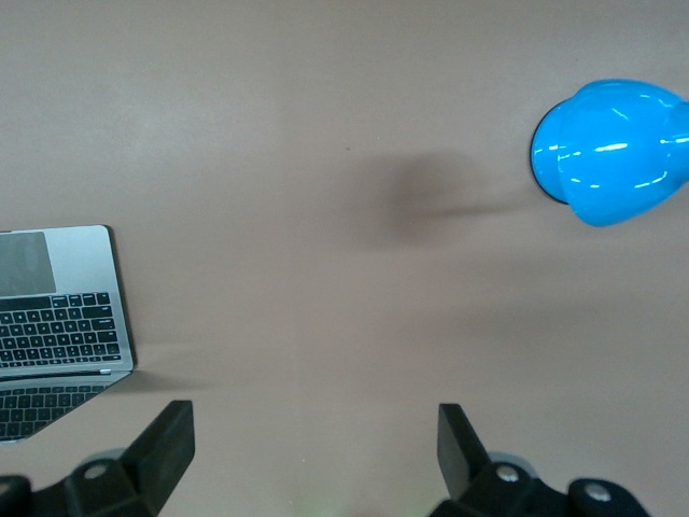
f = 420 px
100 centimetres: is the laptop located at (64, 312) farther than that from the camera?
No.
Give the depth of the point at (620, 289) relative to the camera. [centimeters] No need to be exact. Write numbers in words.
Fifty-nine centimetres.
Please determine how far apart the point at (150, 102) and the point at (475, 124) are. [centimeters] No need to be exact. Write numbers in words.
Forty-two centimetres.
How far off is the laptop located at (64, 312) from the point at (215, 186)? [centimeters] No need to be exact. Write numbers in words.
Twenty-eight centimetres.
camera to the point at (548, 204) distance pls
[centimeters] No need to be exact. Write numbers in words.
Fifty-six centimetres.
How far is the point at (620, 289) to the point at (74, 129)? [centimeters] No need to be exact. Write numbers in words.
Seventy-seven centimetres.
